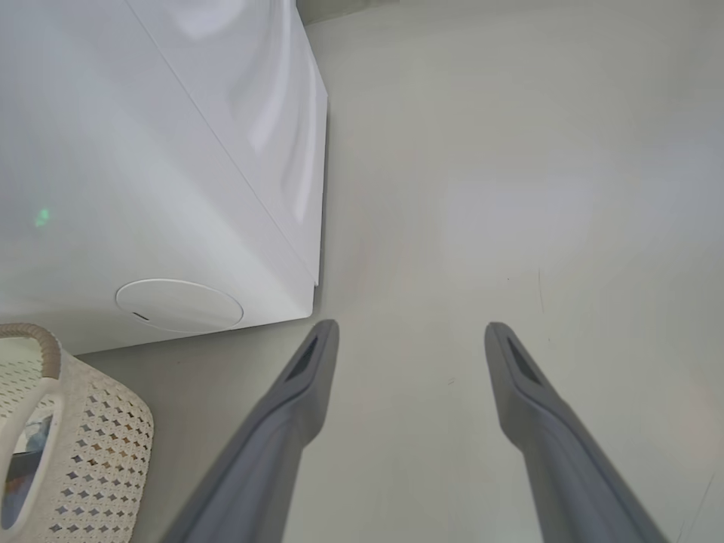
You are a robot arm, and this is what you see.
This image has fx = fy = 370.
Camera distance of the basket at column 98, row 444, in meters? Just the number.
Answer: 0.314
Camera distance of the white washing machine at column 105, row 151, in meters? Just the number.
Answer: 0.210
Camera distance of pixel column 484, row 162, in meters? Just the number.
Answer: 0.459
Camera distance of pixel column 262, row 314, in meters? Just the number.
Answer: 0.377
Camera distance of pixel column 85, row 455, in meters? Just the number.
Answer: 0.299
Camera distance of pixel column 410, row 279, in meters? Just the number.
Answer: 0.397
